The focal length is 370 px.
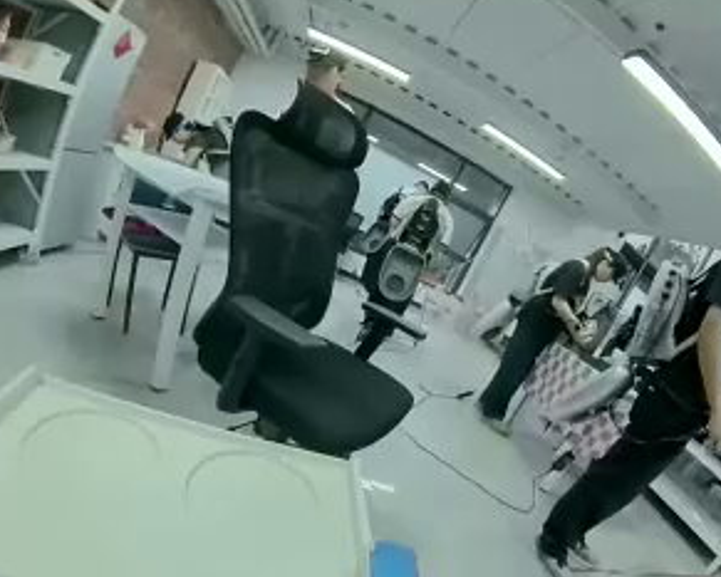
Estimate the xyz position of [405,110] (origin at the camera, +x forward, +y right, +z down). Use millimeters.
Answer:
(5391, 552, -2562)

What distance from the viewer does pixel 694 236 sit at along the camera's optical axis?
3854 mm

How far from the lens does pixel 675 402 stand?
958 millimetres

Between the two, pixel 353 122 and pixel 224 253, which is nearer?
pixel 353 122

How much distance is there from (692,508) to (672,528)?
1.021 ft

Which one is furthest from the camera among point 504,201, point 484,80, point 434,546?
point 504,201

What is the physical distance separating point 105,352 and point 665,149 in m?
4.506

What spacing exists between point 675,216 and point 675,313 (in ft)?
13.661

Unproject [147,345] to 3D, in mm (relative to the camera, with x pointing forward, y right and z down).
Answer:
(1766, -1039, 227)

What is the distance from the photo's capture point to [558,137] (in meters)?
4.093

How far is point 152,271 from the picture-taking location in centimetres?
275.6

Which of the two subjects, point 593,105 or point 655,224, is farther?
point 655,224

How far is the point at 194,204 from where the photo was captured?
4.308 ft

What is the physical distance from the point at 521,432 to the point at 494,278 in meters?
3.195

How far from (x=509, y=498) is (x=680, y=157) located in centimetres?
353.9

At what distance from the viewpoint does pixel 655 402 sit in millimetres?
1011

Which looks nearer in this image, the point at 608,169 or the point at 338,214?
the point at 338,214

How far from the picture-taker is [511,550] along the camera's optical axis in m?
1.166

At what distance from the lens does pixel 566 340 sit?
7.702ft

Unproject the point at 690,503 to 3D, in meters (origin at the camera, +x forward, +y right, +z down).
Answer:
(1.873, 2.589, 1.566)

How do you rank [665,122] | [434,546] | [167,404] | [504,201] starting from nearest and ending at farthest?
1. [434,546]
2. [167,404]
3. [665,122]
4. [504,201]

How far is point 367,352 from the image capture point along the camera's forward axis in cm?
129.3

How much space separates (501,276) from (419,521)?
4.605m
